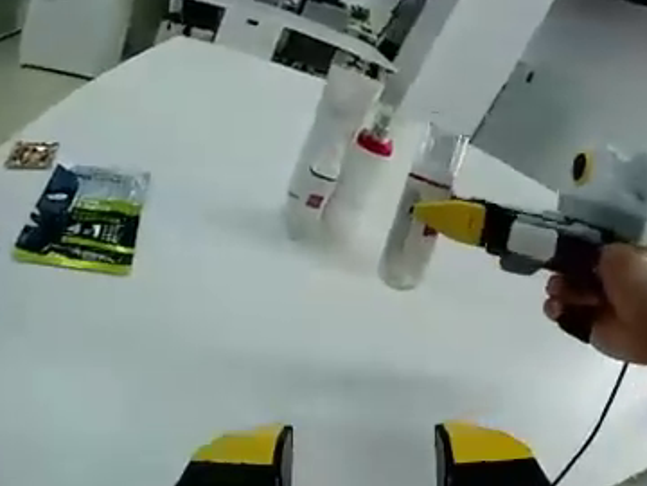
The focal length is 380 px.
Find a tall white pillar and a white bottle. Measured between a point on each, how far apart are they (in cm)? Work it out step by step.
Tall white pillar: pixel (468, 40), depth ≈ 241.8 cm
White bottle: pixel (407, 254), depth ≈ 27.1 cm
Gap in the image plane ≈ 175.5 cm
Depth gap = 241.8 − 27.1 = 214.7 cm
Straight-line distance = √(gap in the image plane² + depth gap²) = √(175.5² + 214.7²) = 277.3 cm
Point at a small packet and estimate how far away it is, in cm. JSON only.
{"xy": [40, 157], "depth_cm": 30.9}
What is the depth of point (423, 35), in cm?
261.4
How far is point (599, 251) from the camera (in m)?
0.23
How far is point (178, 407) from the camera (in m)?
0.22
